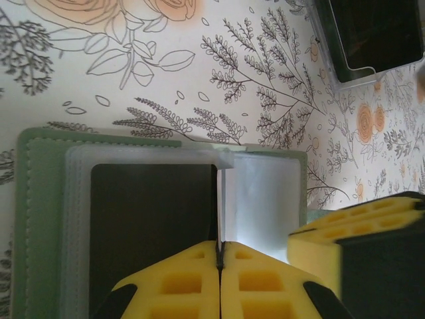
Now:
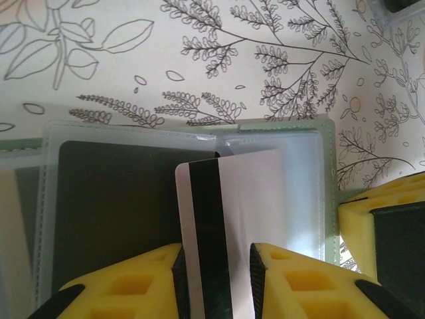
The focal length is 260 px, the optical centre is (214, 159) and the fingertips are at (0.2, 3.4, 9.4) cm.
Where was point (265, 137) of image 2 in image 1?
[263, 159]
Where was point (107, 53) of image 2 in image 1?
[161, 69]
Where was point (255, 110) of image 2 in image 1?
[253, 134]
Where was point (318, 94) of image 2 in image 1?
[293, 130]
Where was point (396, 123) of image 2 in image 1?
[339, 162]
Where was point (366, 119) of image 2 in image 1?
[322, 155]
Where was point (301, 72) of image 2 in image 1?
[284, 111]
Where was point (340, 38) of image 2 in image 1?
[309, 92]
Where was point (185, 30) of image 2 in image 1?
[214, 65]
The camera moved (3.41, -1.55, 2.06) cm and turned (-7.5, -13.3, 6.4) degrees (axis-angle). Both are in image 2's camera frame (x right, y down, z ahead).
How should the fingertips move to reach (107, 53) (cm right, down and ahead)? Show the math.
Same point in image 1: (161, 69)
Lens distortion: small
With the camera's turn undone = (161, 69) rotated by (7.5, 13.3, -6.4) degrees = (209, 35)
Disparity in x = 209 - 107 = 102 px
Pixels from centre = 209 - 214 = -5 px
Depth = (focal length × move right - pixels from centre × move ahead) / disparity = (260 × 3.41 - (-5) × 2.06) / 102 = (886.6 - (-10.3)) / 102 = 896.9 / 102 = 8.8 cm
Right of the camera = (x - centre x) × depth / focal length = (107 - 214) × 8.8 / 260 = -3.6 cm
Down from the camera = (y - centre y) × depth / focal length = (53 - 159) × 8.8 / 260 = -3.6 cm
Offset = (right, down, depth) - fingertips = (-3.6, -3.6, 8.8) - (0.2, 3.4, 9.4) = (-3.8, -7.0, -0.6) cm
Would closing now pinch that exact spot? no
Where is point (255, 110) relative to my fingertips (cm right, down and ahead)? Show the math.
Same point in image 1: (253, 134)
Lens distortion: small
With the camera's turn undone = (253, 134) rotated by (7.5, 13.3, -6.4) degrees = (314, 88)
Disparity in x = 314 - 255 = 59 px
Pixels from centre = 314 - 214 = 100 px
Depth = (focal length × move right - pixels from centre × move ahead) / disparity = (260 × 3.41 - 100 × 2.06) / 59 = (886.6 - 206) / 59 = 680.6 / 59 = 11.5 cm
Right of the camera = (x - centre x) × depth / focal length = (255 - 214) × 11.5 / 260 = 1.8 cm
Down from the camera = (y - centre y) × depth / focal length = (110 - 159) × 11.5 / 260 = -2.2 cm
Offset = (right, down, depth) - fingertips = (1.8, -2.2, 11.5) - (0.2, 3.4, 9.4) = (1.6, -5.6, 2.1) cm
Would closing now pinch that exact spot? no
